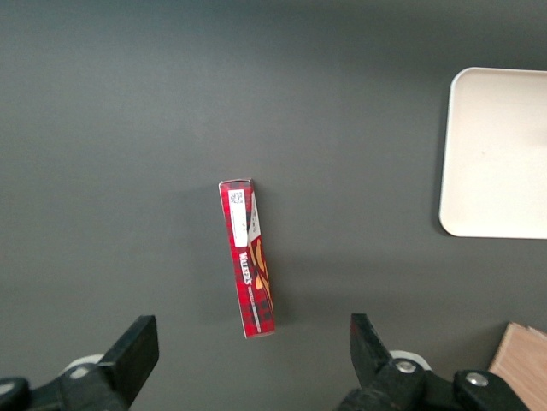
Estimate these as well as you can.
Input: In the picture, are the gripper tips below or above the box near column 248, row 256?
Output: below
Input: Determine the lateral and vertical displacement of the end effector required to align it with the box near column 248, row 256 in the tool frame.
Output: left 25 millimeters; down 63 millimeters
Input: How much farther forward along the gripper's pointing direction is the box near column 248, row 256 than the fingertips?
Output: about 298 millimeters
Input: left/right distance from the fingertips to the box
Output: left 25 millimeters
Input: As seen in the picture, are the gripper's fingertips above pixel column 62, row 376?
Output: yes
